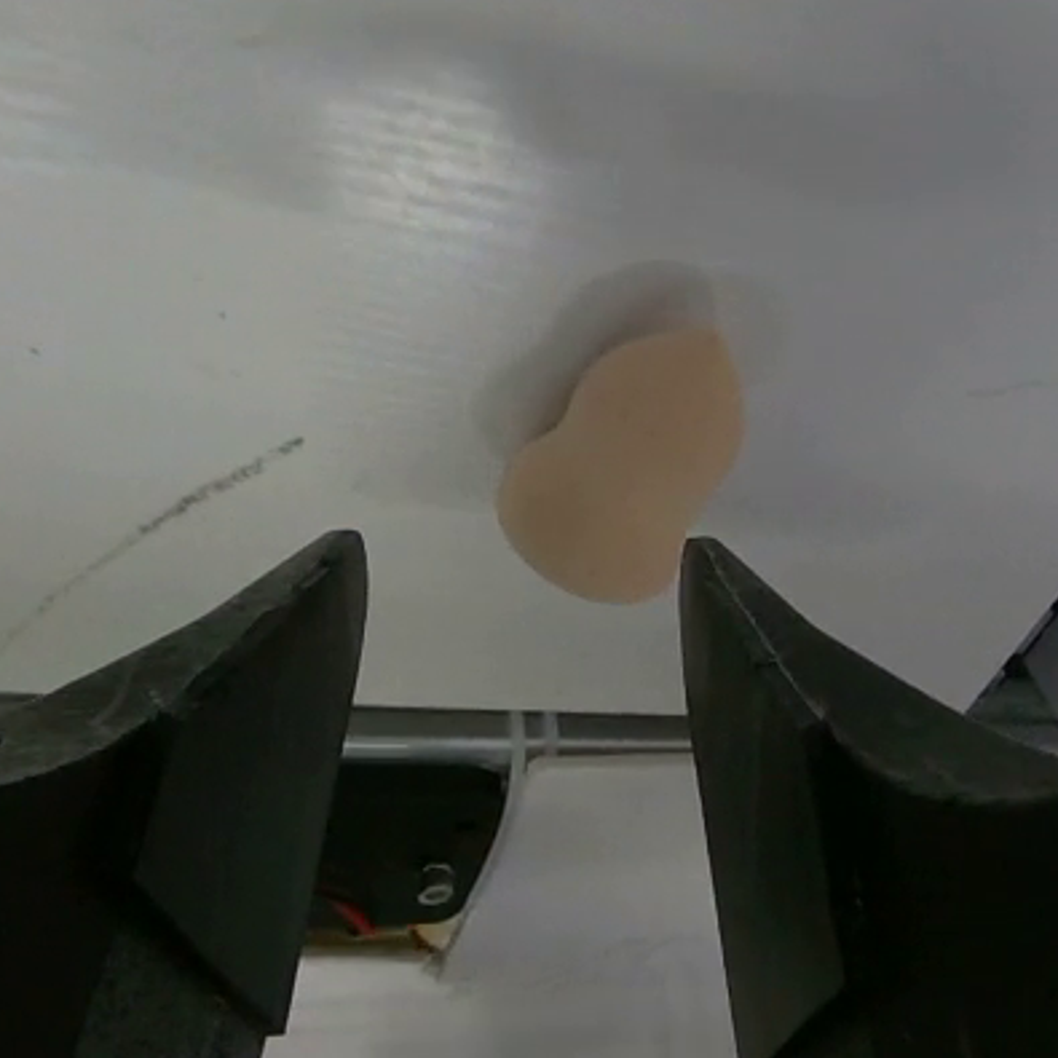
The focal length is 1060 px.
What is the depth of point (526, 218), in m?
0.188
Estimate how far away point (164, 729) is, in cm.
8.0
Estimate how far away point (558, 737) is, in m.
0.287
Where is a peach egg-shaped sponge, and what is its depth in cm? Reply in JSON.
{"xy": [603, 496], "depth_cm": 19.3}
